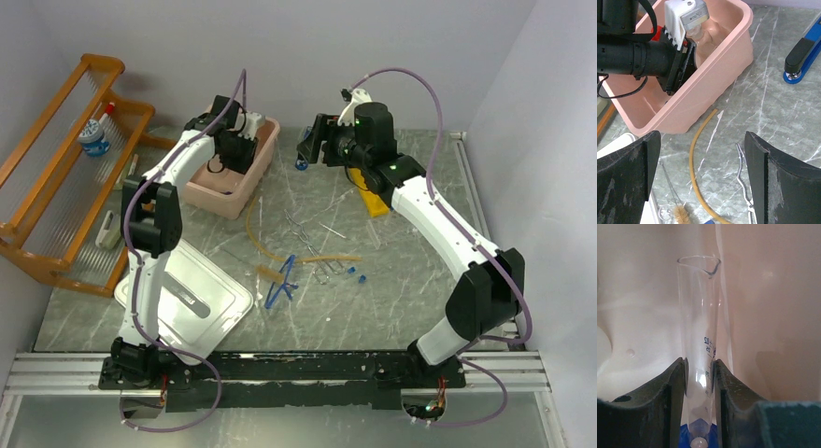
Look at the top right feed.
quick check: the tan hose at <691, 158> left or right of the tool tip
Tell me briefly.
The tan hose at <691, 158> lies to the gripper's left.

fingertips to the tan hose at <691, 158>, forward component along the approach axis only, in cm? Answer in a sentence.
The remaining forward travel before the fingers are even with the tan hose at <691, 158> is 13 cm.

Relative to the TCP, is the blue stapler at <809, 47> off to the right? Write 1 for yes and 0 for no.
1

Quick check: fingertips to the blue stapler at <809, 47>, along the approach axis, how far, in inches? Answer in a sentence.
To be level with the blue stapler at <809, 47>, the gripper must still advance 9 in.

